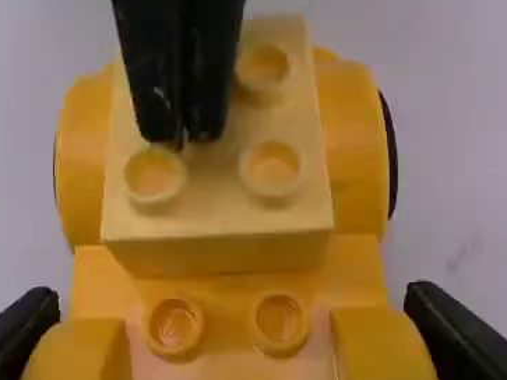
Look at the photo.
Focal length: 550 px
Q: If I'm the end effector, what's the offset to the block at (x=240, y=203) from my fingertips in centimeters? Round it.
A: The fingertips need to go 0 centimeters right, 3 centimeters up and 1 centimeter back.
